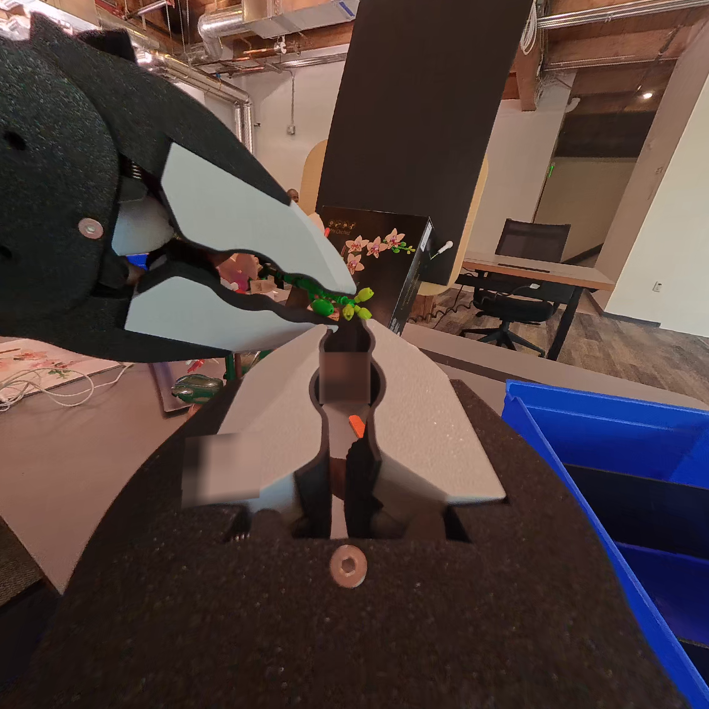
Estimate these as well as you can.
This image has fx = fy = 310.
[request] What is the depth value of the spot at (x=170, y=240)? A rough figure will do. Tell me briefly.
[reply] The spot at (x=170, y=240) has a depth from the camera of 5 in.
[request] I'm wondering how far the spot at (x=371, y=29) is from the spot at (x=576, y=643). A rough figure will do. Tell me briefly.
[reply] The distance of the spot at (x=576, y=643) from the spot at (x=371, y=29) is about 30 in.
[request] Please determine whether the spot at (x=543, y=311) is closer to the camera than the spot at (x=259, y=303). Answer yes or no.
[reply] no
